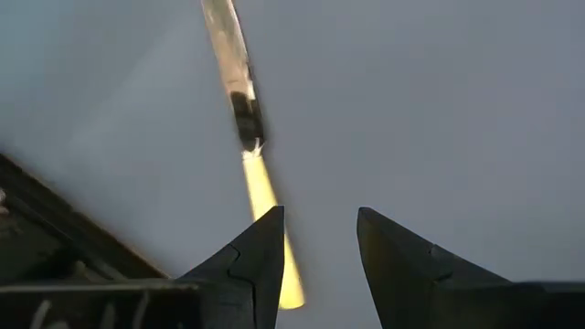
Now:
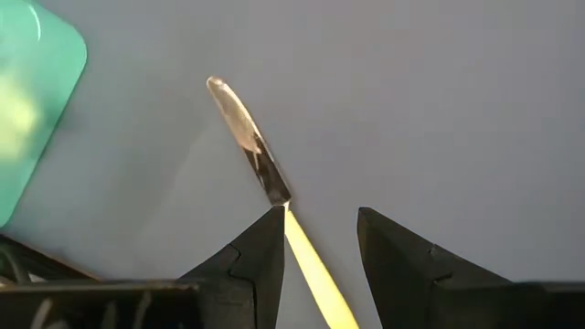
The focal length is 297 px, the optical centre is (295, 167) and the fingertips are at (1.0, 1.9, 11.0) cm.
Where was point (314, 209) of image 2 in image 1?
[286, 155]
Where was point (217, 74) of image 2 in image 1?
out of view
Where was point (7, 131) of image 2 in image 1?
out of view
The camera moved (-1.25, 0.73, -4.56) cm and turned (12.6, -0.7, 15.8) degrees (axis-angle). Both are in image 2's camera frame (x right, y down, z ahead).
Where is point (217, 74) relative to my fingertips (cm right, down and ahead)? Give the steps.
Same point in image 1: out of view, so can't triangulate
Depth by eye ≈ 20.9 cm
Right of the camera = (x − centre x) × depth ÷ focal length = (217 − 295) × 20.9 ÷ 297 = -5.5 cm
Down from the camera = (y − centre y) × depth ÷ focal length = (74 − 167) × 20.9 ÷ 297 = -6.5 cm
From the fingertips = (right, down, depth) − fingertips = (-5.5, -6.5, 20.9) − (1.0, 1.9, 11.0) = (-6.5, -8.4, 9.9) cm
Would the fingertips close on that exact spot? no
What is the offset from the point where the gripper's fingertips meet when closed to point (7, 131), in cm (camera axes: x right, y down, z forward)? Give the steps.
Same point in image 1: out of view, so can't triangulate
Depth by eye ≈ 18.8 cm
Right of the camera ≈ -18.4 cm
Down from the camera ≈ -2.3 cm
From the fingertips = (right, down, depth) − fingertips = (-18.4, -2.3, 18.8) − (1.0, 1.9, 11.0) = (-19.4, -4.2, 7.8) cm
Would the fingertips close on that exact spot? no
